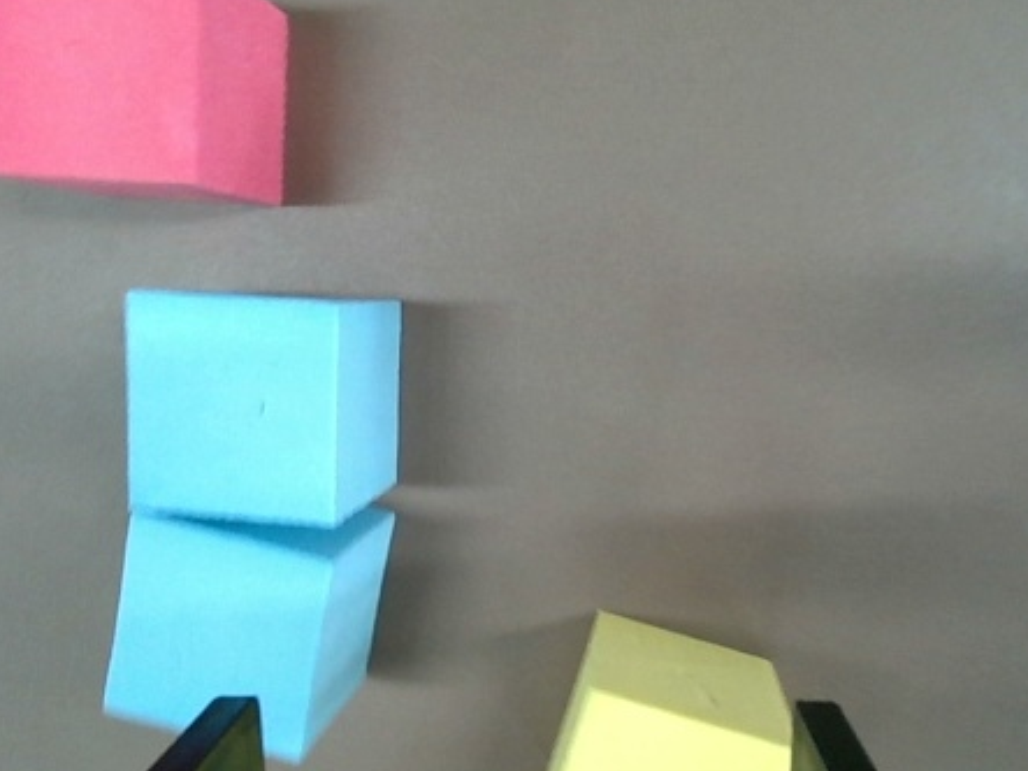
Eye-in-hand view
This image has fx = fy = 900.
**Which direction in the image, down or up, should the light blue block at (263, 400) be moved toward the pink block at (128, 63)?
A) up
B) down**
A) up

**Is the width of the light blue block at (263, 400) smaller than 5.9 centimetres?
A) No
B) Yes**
A) No

